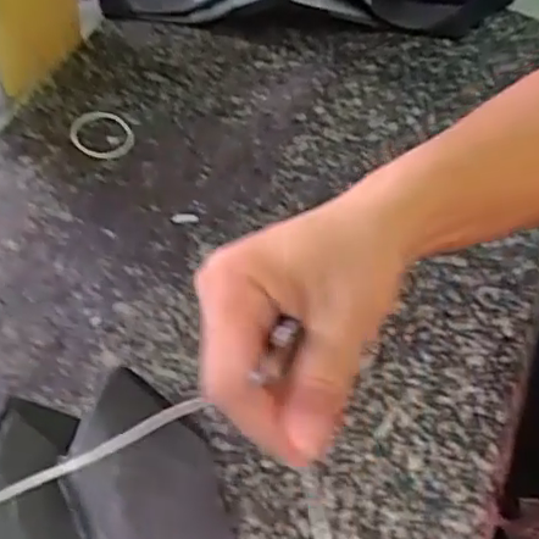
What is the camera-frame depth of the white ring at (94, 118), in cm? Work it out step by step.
Edge pixels: (69, 135), (134, 135)
Real span across the line of sight ≈ 4.9 cm
Span in the image = 134 - 69 = 65 px
Focal length ≈ 720 px
Distance from the camera = focal length · real span / span in the image = 720 · 4.9 / 65 = 54.3 cm
